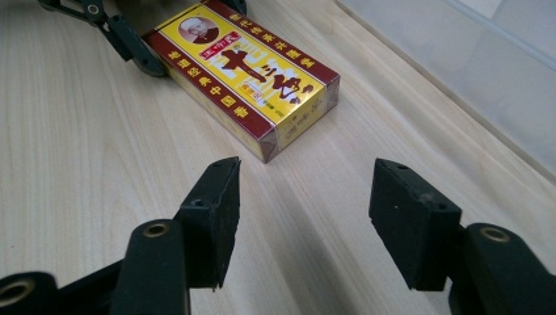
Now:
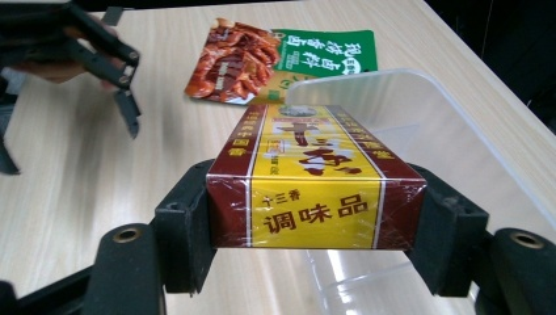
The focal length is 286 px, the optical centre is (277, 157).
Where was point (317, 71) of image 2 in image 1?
out of view
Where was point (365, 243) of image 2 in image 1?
moved
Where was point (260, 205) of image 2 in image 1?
moved
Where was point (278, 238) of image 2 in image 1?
moved
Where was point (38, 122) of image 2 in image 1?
[30, 40]
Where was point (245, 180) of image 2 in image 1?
moved
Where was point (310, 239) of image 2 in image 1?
moved
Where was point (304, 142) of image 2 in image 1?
moved
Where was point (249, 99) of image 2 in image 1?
out of view
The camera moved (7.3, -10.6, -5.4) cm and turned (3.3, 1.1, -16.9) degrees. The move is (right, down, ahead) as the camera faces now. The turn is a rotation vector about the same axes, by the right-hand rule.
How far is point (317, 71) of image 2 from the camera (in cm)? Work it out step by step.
In image 1: out of view, so can't triangulate
Depth by eye: about 36.1 cm
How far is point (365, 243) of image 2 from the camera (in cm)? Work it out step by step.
In image 1: it moved, so can't triangulate
Depth by eye: about 8.3 cm
